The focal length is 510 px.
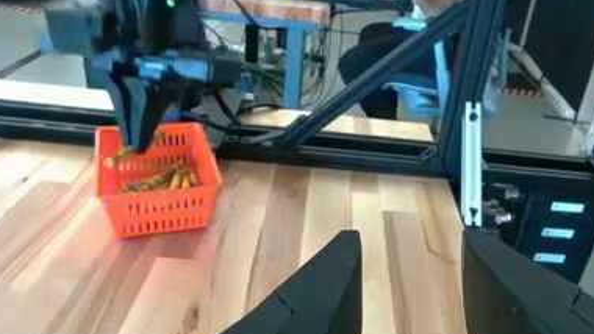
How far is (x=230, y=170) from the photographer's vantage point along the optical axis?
65.0cm

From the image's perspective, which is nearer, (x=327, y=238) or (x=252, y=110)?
(x=327, y=238)

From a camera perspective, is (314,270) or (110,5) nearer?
(314,270)

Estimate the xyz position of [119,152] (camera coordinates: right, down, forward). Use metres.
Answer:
(-0.189, -0.016, 0.579)

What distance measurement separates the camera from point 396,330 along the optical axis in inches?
16.68

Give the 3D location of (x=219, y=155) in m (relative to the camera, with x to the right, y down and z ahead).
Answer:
(-0.097, -0.015, 0.675)

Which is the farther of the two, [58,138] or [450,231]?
[58,138]

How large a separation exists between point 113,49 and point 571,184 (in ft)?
1.865

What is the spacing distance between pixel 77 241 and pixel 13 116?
0.299m

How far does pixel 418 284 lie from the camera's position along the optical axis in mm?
475

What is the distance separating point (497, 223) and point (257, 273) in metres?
0.372

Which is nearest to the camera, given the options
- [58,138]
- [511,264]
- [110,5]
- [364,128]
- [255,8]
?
[511,264]

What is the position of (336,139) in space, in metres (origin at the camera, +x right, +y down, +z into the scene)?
(0.056, -0.037, 0.692)

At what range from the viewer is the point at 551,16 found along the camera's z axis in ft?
11.760

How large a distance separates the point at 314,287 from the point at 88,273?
44.7cm

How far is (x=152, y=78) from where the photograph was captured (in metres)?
0.447

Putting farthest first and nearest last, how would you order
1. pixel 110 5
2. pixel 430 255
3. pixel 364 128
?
pixel 364 128, pixel 430 255, pixel 110 5

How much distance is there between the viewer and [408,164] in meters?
0.654

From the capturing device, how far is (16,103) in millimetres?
742

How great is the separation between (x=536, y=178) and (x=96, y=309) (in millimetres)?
533

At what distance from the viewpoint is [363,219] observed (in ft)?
1.867

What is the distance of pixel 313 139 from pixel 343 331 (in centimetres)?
62.0

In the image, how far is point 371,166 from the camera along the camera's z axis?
0.660m
